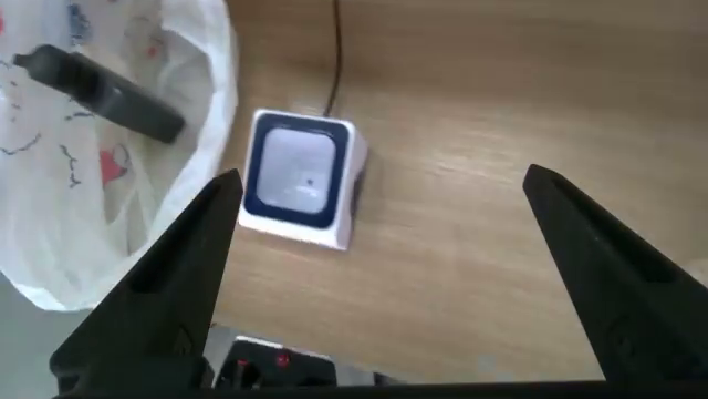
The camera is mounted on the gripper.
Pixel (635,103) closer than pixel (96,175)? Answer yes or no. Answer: yes
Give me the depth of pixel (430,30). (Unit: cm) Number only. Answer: 35.6
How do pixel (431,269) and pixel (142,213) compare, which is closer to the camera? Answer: pixel (431,269)
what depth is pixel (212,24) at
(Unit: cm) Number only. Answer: 33.5
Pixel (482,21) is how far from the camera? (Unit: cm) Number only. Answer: 34.9
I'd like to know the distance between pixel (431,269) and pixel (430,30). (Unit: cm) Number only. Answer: 23.1
